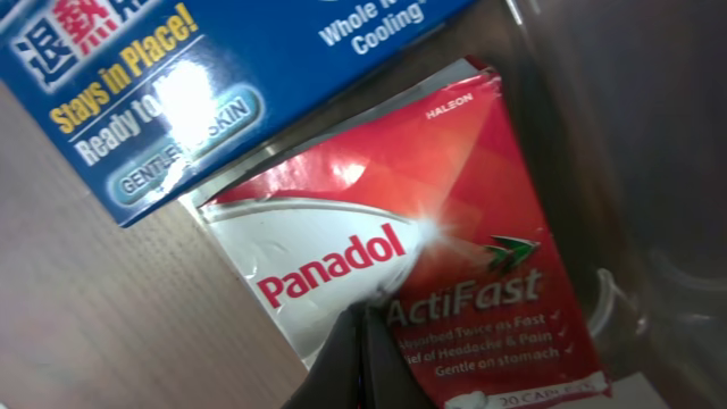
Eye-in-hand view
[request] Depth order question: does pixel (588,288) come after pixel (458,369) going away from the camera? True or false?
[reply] True.
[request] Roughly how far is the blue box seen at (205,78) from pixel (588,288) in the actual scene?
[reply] Approx. 126 millimetres.
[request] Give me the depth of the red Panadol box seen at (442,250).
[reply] Approx. 83 millimetres.
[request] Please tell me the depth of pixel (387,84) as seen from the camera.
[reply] Approx. 98 millimetres.
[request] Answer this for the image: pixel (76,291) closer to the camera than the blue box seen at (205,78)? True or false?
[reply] False.
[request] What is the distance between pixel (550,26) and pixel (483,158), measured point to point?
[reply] Approx. 47 millimetres.
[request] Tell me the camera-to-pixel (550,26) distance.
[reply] Approx. 95 millimetres.
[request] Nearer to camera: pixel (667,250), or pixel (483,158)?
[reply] Pixel (483,158).
